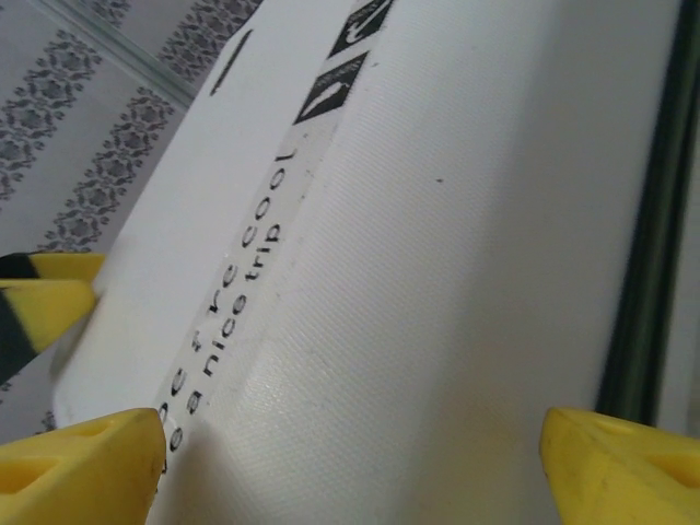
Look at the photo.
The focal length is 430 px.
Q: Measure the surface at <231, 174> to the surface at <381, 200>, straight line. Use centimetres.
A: 9.5 cm
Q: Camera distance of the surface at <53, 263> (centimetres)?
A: 30.7 cm
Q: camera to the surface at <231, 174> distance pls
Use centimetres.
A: 17.6 cm
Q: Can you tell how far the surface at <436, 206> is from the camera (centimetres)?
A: 10.1 cm
